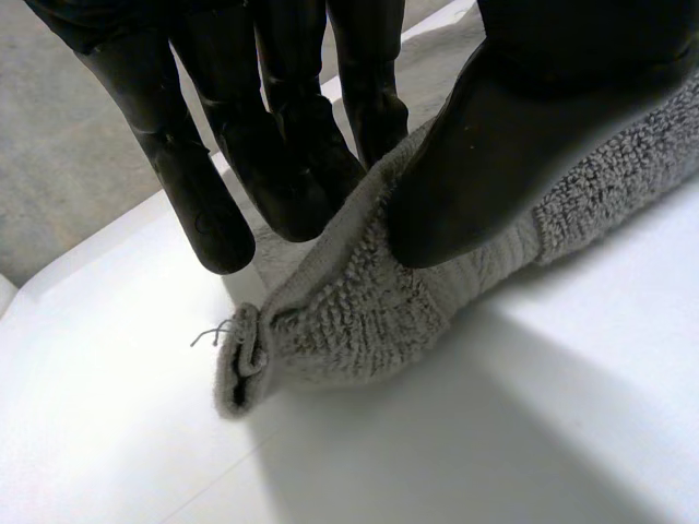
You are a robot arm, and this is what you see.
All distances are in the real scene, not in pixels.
Q: What's the as-the-crow-flies distance from the point at (x=24, y=99) to the point at (x=123, y=139)? Say it as you would aloud.
A: Eleven centimetres
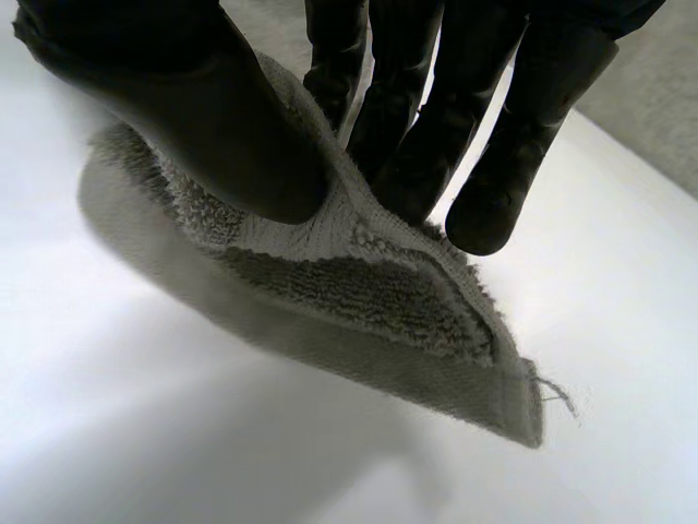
Q: What's the as-the-crow-flies distance from the point at (x=695, y=159) to the point at (x=661, y=55)? Say it as you would aloud.
A: Fourteen centimetres
